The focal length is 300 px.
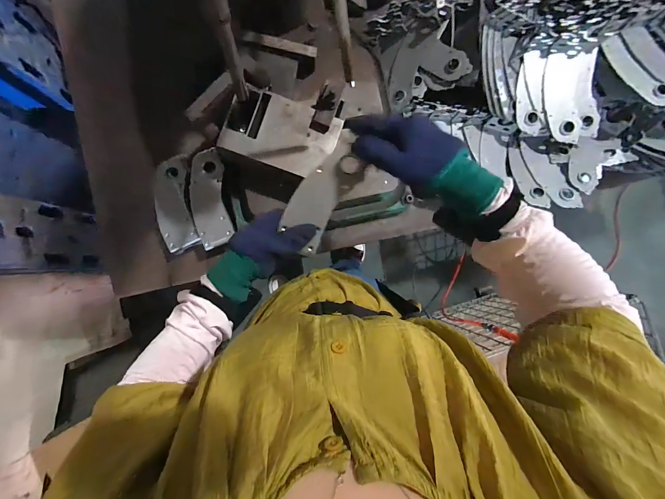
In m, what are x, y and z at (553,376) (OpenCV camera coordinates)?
(0.191, 0.110, 0.259)

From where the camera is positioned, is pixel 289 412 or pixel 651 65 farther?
pixel 651 65

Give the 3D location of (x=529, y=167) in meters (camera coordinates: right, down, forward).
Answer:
(0.408, -0.170, 0.619)

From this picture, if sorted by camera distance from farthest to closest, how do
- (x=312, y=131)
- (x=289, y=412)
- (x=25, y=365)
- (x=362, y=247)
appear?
(x=362, y=247) → (x=25, y=365) → (x=312, y=131) → (x=289, y=412)

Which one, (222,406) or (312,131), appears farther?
(312,131)

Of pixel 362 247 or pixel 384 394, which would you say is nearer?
pixel 384 394

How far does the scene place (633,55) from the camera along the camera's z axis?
544mm

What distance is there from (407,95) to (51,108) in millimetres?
923

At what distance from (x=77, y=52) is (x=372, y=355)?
30.38 inches

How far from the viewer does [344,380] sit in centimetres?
24.0

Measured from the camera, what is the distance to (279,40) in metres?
0.55

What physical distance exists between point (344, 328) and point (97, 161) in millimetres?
610

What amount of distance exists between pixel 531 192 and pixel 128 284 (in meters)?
0.83

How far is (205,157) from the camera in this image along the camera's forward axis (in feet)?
1.84

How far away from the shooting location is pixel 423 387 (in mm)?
226

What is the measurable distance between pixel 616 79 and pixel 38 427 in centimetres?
146.2

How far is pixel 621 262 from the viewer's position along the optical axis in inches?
70.71

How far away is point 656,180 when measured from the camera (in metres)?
1.52

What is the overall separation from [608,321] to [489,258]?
0.438ft

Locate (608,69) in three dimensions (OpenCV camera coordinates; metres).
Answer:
(0.533, -0.348, 0.579)

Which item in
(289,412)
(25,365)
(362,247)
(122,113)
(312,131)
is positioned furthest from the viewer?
(362,247)

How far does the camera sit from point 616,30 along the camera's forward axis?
1.822ft

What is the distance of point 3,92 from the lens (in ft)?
2.30
